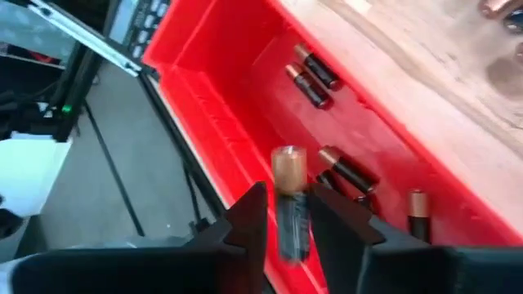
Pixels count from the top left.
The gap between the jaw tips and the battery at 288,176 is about 1.0 centimetres.
